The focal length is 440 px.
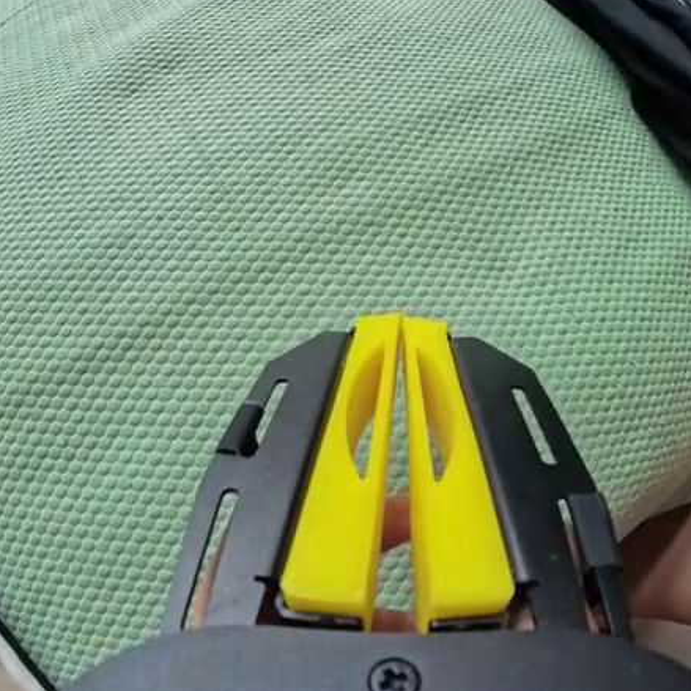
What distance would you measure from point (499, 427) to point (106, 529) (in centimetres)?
16.5

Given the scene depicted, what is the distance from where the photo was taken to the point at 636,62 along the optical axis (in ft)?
0.80

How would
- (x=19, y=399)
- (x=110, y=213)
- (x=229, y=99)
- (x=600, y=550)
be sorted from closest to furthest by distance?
1. (x=600, y=550)
2. (x=19, y=399)
3. (x=110, y=213)
4. (x=229, y=99)

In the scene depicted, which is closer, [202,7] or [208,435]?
[208,435]

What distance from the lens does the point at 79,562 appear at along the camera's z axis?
0.516 feet

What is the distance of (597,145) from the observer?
0.775ft

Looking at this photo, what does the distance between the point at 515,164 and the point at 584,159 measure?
0.05 m

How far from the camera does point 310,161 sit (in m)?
0.22

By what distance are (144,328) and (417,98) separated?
0.656 feet

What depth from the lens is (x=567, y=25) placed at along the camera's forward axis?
0.28 meters

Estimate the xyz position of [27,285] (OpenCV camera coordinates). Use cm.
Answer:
(-15.7, -2.9, 18.7)

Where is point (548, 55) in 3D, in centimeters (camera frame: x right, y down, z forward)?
(14.2, -21.4, 25.8)

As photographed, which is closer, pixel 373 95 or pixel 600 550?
pixel 600 550

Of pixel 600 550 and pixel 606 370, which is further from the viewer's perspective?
pixel 606 370

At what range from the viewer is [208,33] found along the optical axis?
0.25 meters

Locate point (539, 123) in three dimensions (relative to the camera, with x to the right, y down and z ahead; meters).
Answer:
(0.119, -0.141, 0.239)

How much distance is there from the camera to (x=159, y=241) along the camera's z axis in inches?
7.87

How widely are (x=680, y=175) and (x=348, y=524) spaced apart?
31.4 cm

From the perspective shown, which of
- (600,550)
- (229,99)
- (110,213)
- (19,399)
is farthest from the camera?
(229,99)

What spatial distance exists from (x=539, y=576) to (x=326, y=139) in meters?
0.23

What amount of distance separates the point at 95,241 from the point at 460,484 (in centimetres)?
20.3

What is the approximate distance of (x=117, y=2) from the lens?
263 millimetres

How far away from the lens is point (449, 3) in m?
0.27
